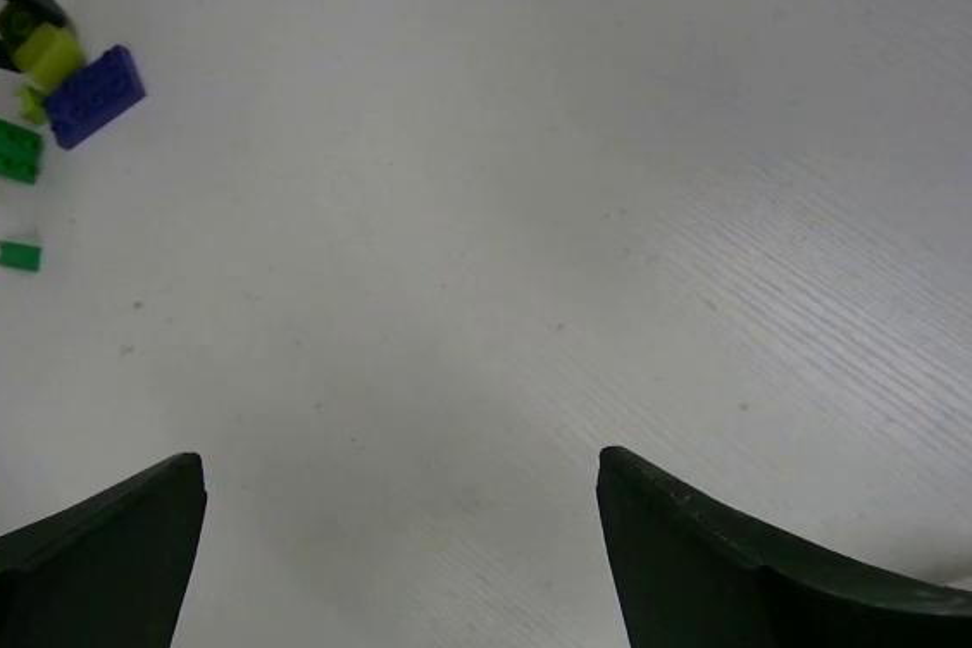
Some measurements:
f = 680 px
Operator: Suppose a robot drags the purple brick at pixel (104, 88) a little to the right. Relative to the image, is that away from the centre or toward the centre?
A) away from the centre
B) toward the centre
Robot: B)
Operator: Does moving the purple brick at pixel (104, 88) to the image centre require decreasing its x-coordinate?
A) no
B) yes
Robot: A)
Operator: I want a half-size crop that excludes the small bright green brick at pixel (50, 54). Which half do I discard, right or left?
A) left
B) right
Robot: A)
Operator: In the camera image, if the gripper moves a little to the right, is it moving away from or toward the small bright green brick at pixel (50, 54)?
A) toward
B) away from
Robot: B)
